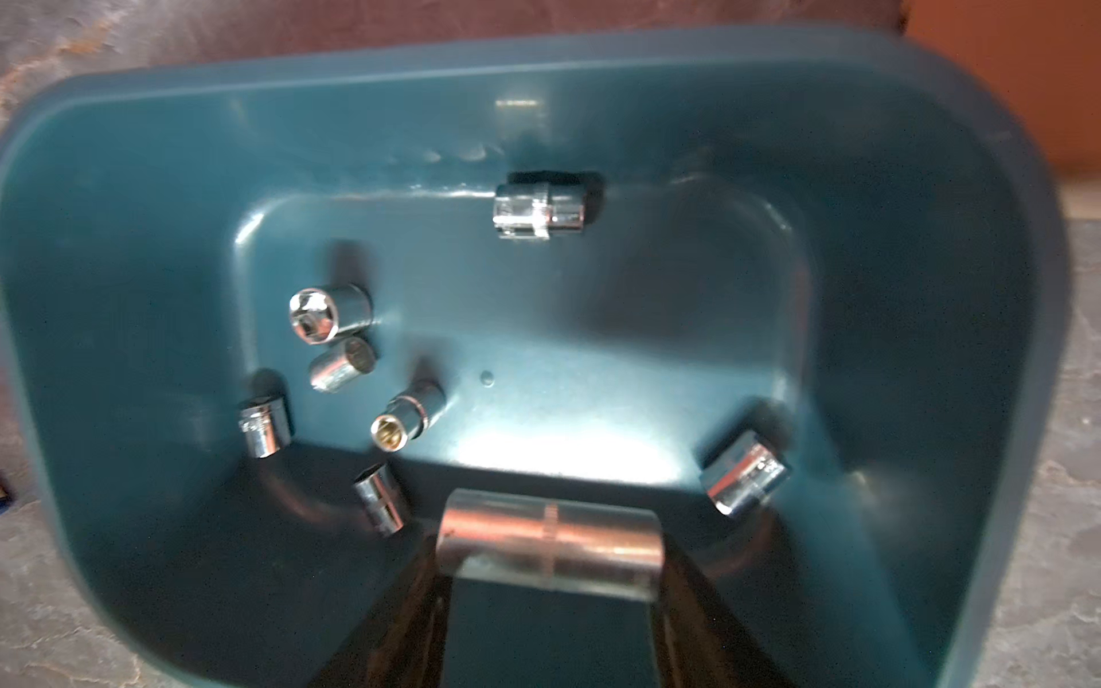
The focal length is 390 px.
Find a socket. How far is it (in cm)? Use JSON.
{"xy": [548, 539], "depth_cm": 8.2}
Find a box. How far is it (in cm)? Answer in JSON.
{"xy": [119, 208], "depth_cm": 12.0}
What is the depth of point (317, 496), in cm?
17.7
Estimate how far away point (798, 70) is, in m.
0.064
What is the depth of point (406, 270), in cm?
14.8
